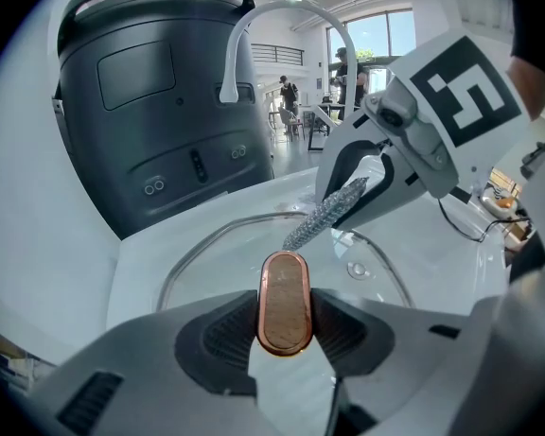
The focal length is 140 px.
The surface at column 211, row 263 is at a depth of 19.6 cm.
The surface at column 312, row 264 appears at a camera distance of 18.4 cm.
The range from the camera to the surface at column 276, row 335 is 7.9 cm.
Taking depth into account, the surface at column 206, row 219 and the surface at column 168, row 173 are 17.3 cm apart.
